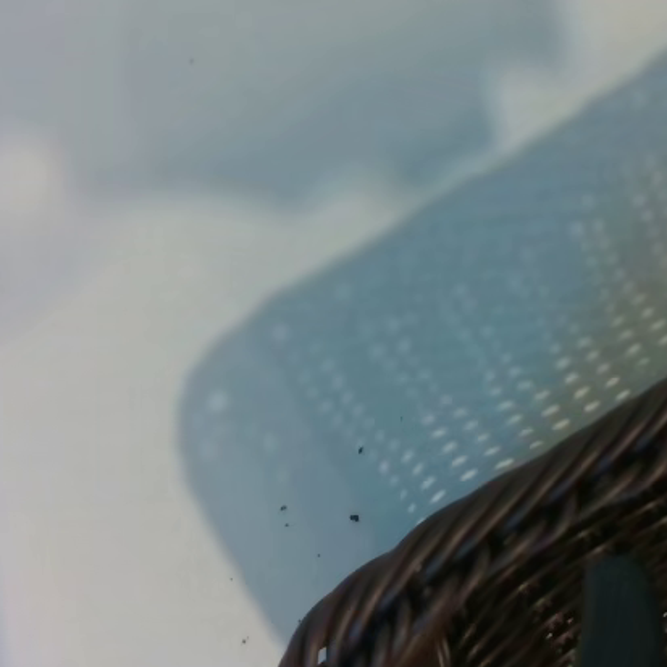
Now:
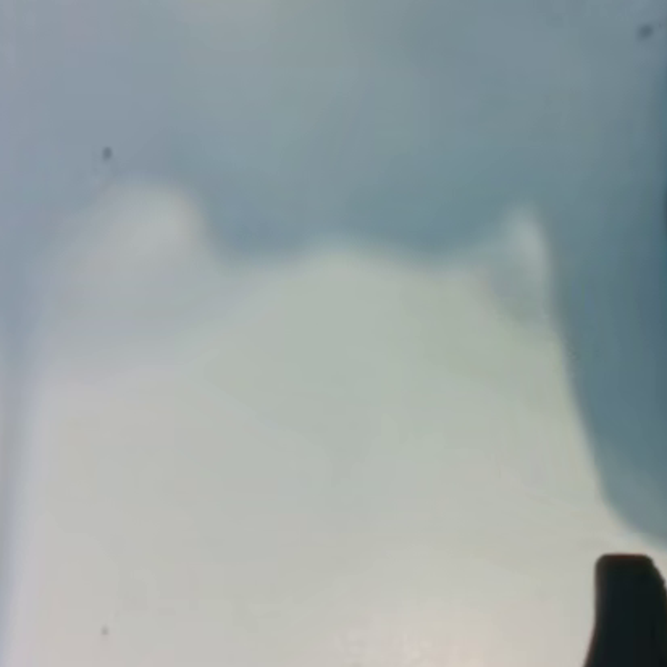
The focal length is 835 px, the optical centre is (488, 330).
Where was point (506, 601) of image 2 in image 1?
out of view
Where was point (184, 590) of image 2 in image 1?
out of view
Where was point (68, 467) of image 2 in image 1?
out of view
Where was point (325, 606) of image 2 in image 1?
out of view
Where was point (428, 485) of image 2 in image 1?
out of view
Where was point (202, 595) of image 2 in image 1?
out of view
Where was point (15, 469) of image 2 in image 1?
out of view
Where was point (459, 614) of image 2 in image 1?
out of view
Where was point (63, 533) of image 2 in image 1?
out of view
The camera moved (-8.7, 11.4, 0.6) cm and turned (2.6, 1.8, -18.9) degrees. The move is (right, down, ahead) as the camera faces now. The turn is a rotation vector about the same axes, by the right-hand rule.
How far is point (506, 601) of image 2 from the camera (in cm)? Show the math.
Match in image 1: out of view, so can't triangulate
Estimated depth ≈ 25.1 cm
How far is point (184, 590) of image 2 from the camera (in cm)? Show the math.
Match in image 1: out of view, so can't triangulate
Estimated depth ≈ 23.4 cm
